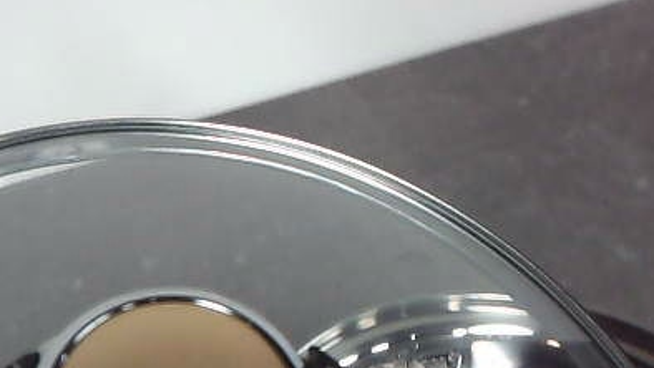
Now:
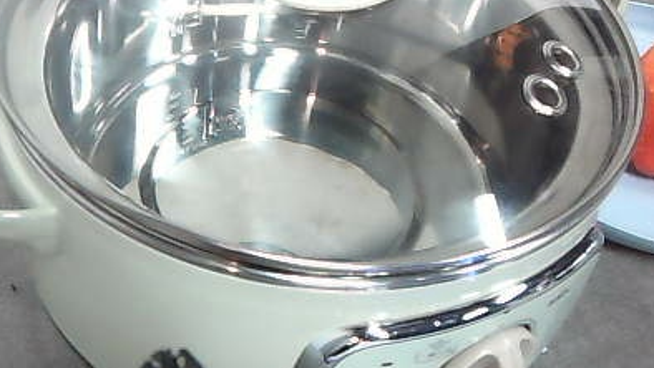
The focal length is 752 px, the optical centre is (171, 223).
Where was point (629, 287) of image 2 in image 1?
out of view
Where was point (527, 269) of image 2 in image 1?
out of view
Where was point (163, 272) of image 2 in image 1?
out of view
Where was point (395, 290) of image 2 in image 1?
out of view
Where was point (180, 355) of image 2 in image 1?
on the gripper
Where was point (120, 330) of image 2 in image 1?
out of view
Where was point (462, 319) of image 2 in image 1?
out of view
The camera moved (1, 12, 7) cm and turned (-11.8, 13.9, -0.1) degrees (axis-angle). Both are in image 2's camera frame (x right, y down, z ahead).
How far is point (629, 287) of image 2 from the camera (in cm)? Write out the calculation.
In image 1: out of view, so can't triangulate
Depth by eye ~ 37.8 cm
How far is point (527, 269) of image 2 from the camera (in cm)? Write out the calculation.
In image 1: out of view, so can't triangulate
Depth by eye ~ 23.3 cm
